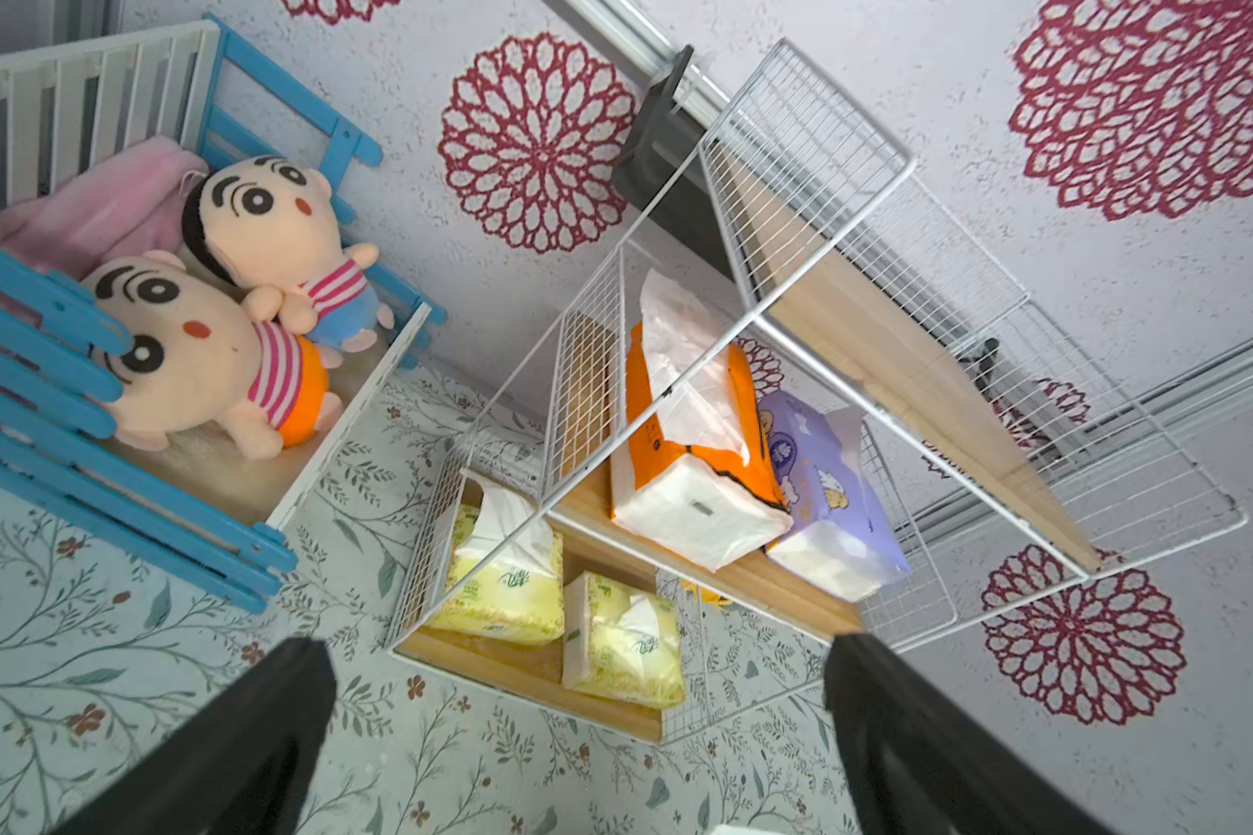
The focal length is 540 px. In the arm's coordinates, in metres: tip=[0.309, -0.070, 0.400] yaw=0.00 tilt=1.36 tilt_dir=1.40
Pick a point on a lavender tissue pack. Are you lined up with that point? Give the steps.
Lavender tissue pack: pixel (841, 549)
Going straight down, the gripper lands: below the image
Gap right in the image ≈ 0.302 m
Gap up in the image ≈ 0.166 m
Image right, in the arm's axes = (cos(yaw), sin(yaw)) = (cos(0.00), sin(0.00)) = (1.000, 0.000)
Image up, in the arm's axes = (-sin(yaw), cos(yaw)) = (0.000, 1.000)
Move = gap right × image right + gap up × image up = 0.302 × (1.000, 0.000) + 0.166 × (0.000, 1.000) = (0.302, 0.166) m
Target = tip + move = (0.309, -0.070) + (0.302, 0.166) = (0.611, 0.096) m
Distance to move = √(0.302² + 0.166²) = 0.345 m
Lined up (within 0.02 m)? 0.345 ≥ 0.02, so no
